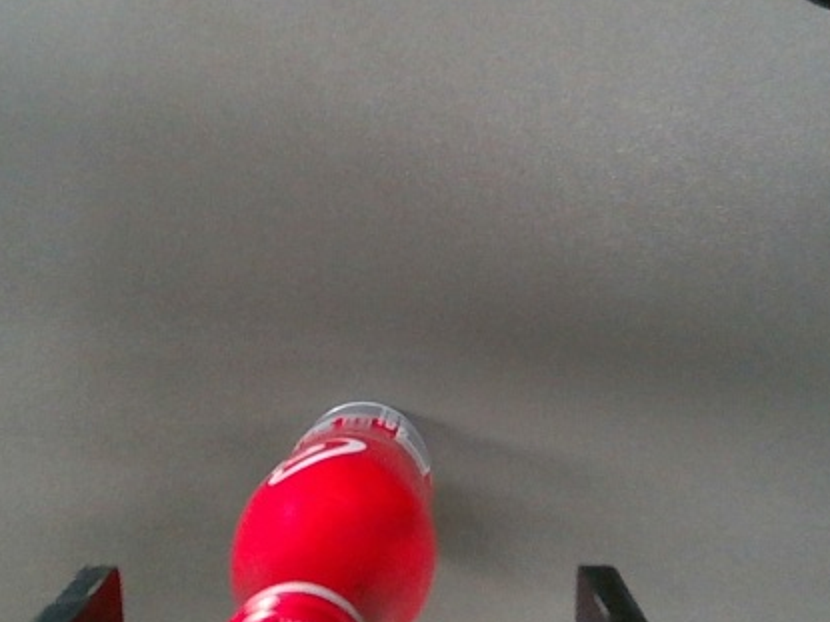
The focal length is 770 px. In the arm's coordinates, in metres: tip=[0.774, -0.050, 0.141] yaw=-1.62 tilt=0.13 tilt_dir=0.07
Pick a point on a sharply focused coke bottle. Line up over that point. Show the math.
Sharply focused coke bottle: at (333, 545)
Spot straight below the gripper: (340, 579)
Offset right in the image ≈ -0.002 m
Offset up in the image ≈ 0.006 m
Image right, in the arm's axes = (cos(yaw), sin(yaw)) = (cos(-1.62), sin(-1.62)) = (-0.049, -0.999)
Image up, in the arm's axes = (-sin(yaw), cos(yaw)) = (0.999, -0.049)
Move = offset right · image right + offset up · image up = -0.002 · (-0.049, -0.999) + 0.006 · (0.999, -0.049) = (0.006, 0.002) m
New position = tip + move = (0.774, -0.050) + (0.006, 0.002) = (0.780, -0.048) m
Distance to move = √(0.006² + 0.002²) = 0.006 m
Lined up already (within 0.02 m)? 0.006 < 0.02, so yes
